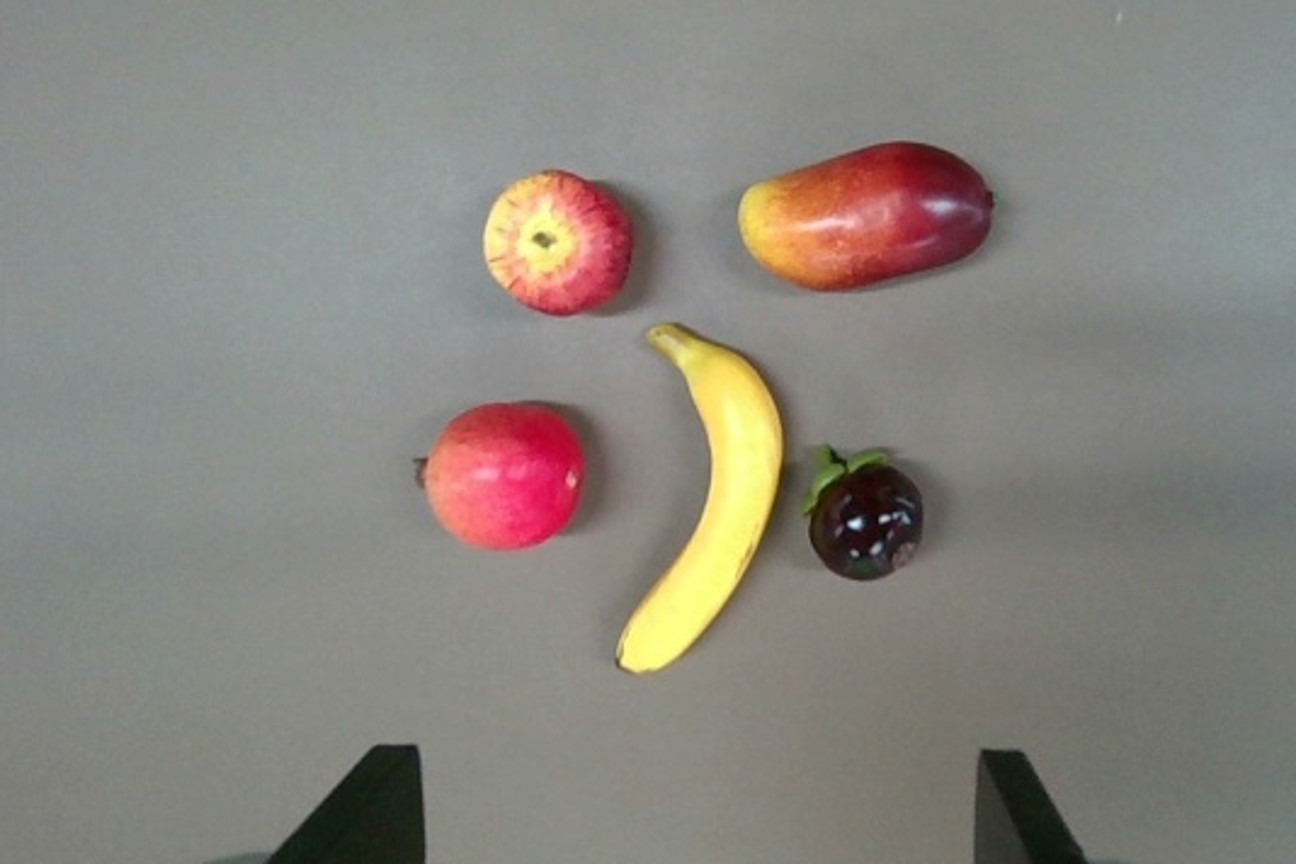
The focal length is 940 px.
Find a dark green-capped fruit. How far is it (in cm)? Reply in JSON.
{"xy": [860, 506], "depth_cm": 46.8}
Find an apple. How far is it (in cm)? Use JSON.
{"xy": [559, 234], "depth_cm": 44.3}
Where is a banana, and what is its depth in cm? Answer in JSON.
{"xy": [736, 408], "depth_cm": 48.2}
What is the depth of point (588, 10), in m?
0.484
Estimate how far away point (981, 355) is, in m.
0.499
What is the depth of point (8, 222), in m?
0.528
